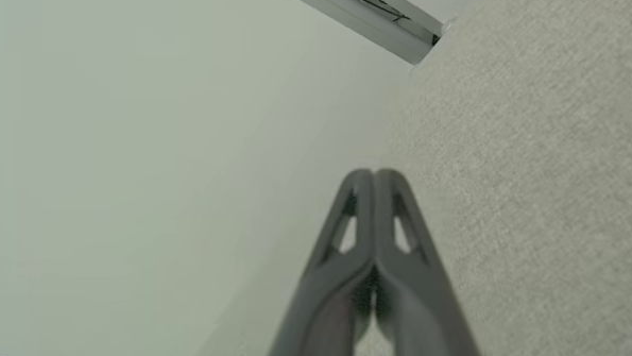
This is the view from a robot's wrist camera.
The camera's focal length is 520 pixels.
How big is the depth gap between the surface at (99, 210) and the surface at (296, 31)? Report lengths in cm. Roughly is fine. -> 20
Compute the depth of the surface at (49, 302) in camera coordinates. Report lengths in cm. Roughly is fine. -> 104
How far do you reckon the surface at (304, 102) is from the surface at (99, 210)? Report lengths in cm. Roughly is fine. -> 39
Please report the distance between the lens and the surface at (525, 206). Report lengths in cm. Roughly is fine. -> 21
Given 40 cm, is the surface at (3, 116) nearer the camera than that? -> no
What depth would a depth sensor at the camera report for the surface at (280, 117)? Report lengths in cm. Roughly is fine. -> 78
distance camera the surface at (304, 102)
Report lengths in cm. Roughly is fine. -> 76
